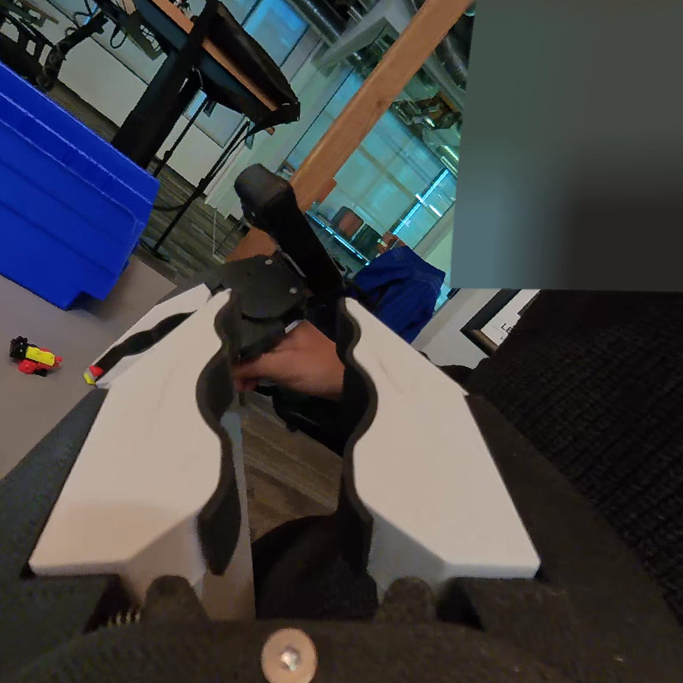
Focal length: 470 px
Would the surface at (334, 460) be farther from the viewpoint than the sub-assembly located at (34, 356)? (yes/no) Yes
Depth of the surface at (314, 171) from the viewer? 276.6 cm
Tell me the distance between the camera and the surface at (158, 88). 138.0 cm
